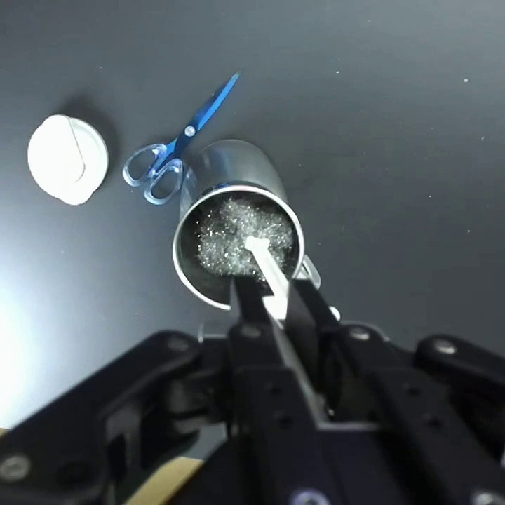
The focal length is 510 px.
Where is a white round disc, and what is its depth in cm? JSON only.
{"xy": [69, 156], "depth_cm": 55.0}
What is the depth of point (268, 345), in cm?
12.2
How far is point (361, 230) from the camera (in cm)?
55.6
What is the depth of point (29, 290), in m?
0.623
